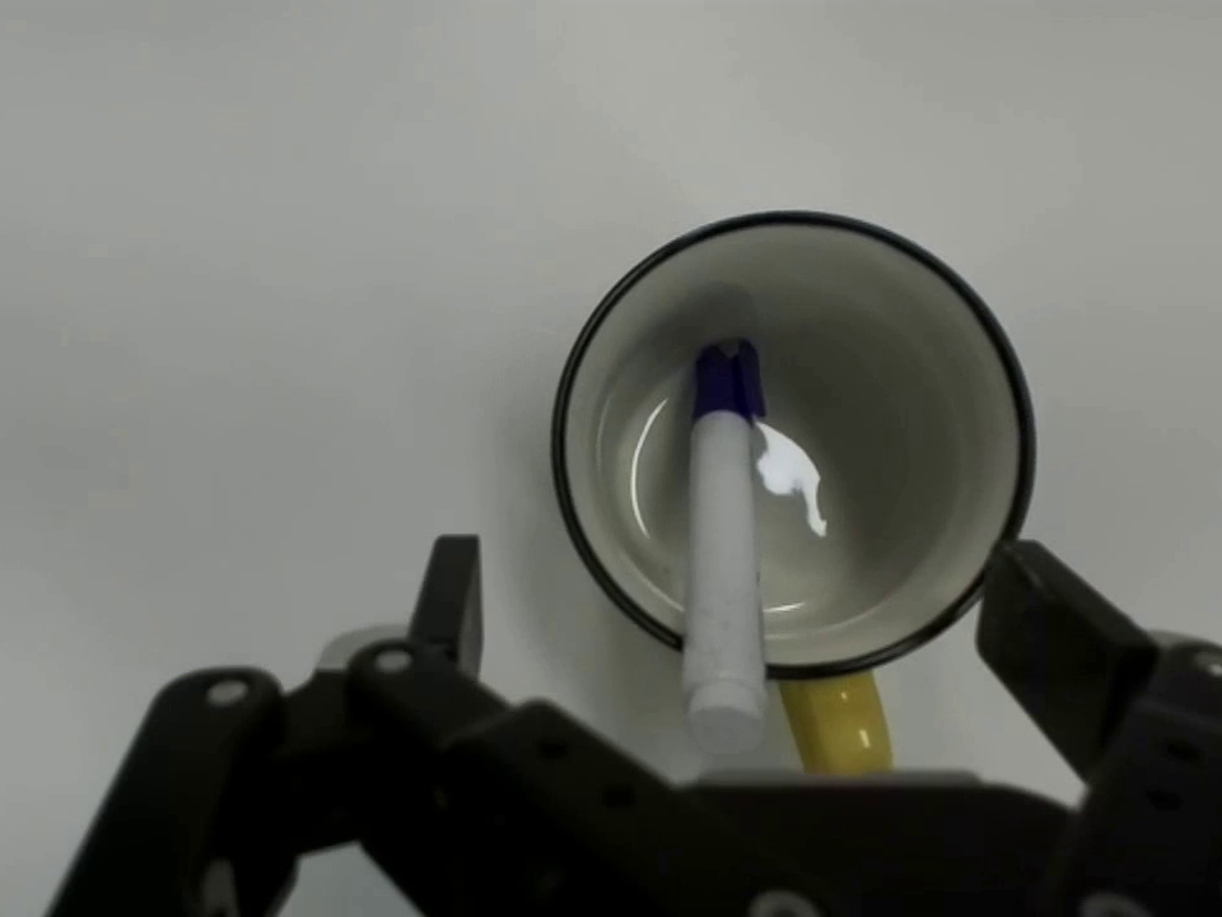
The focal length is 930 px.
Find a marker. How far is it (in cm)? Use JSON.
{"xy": [723, 664], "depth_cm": 16.1}
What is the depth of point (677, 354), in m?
0.247
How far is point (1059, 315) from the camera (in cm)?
26.6
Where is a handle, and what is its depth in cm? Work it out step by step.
Pixel: (836, 711)
Edges: (792, 733), (884, 717)
Apparent span = √((884 - 792)² + (733 - 717)²) = 93 px
True span ≈ 1.9 cm
Depth = focal length · true span / apparent span = 930 · 1.9 / 93 = 19.0 cm
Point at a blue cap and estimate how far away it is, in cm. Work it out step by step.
Pixel: (728, 371)
Edges: (696, 379), (759, 379)
Apparent span = 759 - 696 = 63 px
True span ≈ 1.6 cm
Depth = focal length · true span / apparent span = 930 · 1.6 / 63 = 23.6 cm
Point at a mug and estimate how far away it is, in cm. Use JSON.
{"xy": [892, 431], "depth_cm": 22.8}
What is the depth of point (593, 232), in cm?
28.3
